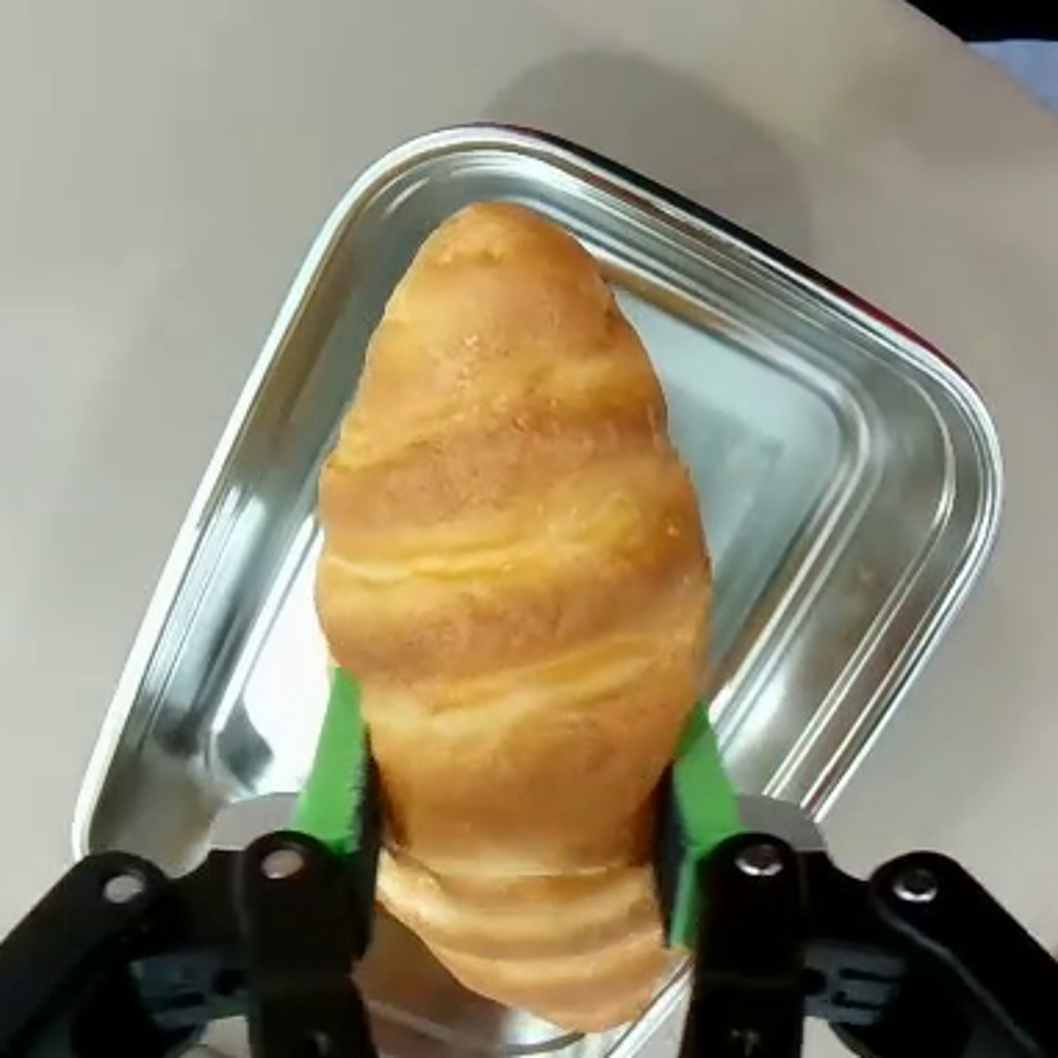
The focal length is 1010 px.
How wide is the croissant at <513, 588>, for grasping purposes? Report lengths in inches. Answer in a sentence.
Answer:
A grasp on the croissant at <513, 588> requires a jaw opening of about 2.0 in.
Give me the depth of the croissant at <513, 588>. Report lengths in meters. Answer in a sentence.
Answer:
The depth of the croissant at <513, 588> is 0.117 m.
